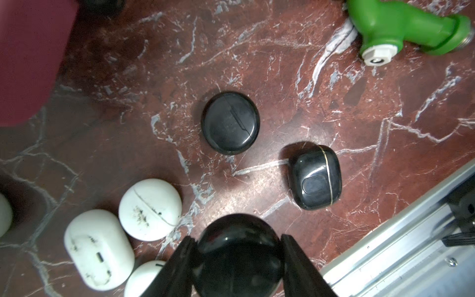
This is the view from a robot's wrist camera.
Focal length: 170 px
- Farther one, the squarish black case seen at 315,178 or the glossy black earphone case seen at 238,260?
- Comparing how far the squarish black case seen at 315,178 and the glossy black earphone case seen at 238,260 are from the camera, the farther is the squarish black case.
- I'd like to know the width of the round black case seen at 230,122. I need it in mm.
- The round black case seen at 230,122 is roughly 47 mm across.
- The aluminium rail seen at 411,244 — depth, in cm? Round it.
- From where the picture was taken, the aluminium rail seen at 411,244 is about 19 cm away.
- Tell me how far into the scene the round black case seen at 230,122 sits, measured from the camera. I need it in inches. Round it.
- The z-distance from the camera to the round black case seen at 230,122 is 5 in.
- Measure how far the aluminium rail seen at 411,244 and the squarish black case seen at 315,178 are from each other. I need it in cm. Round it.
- The real-world distance between the aluminium rail seen at 411,244 and the squarish black case seen at 315,178 is approximately 16 cm.
